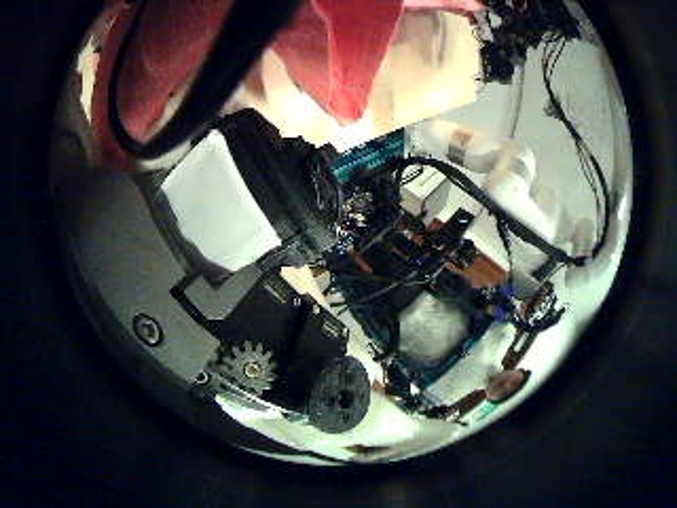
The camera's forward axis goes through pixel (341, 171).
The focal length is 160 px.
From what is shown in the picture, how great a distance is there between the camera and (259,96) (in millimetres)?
180

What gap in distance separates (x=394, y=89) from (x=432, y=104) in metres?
0.15

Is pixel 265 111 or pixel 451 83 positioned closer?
pixel 265 111

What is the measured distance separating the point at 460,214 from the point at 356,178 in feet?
0.78

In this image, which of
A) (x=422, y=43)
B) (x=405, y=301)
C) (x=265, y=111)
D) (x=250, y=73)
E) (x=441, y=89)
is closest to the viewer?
(x=250, y=73)

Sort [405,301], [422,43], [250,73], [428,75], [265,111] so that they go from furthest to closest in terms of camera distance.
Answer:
[405,301] → [428,75] → [422,43] → [265,111] → [250,73]

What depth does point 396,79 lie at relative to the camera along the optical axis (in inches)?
10.68

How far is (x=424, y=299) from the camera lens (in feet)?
1.43

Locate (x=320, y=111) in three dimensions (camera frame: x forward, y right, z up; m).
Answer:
(0.232, -0.031, 0.091)

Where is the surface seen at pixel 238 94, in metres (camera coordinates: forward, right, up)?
(0.165, -0.128, 0.096)

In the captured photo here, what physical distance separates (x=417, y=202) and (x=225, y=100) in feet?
4.06

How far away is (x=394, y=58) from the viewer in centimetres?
24.8

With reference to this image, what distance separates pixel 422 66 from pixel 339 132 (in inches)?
9.60

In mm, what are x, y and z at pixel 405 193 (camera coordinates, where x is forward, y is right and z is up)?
(1218, 510, -176)

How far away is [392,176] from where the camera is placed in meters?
0.48

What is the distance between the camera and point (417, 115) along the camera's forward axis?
34.5 cm

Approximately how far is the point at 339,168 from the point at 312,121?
0.15 m

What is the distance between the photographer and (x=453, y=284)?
17.40 inches

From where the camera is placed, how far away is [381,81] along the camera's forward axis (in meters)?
0.26

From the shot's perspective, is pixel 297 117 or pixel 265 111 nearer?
pixel 265 111

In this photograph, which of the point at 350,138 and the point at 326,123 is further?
the point at 350,138

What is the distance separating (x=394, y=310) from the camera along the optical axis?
0.44 m
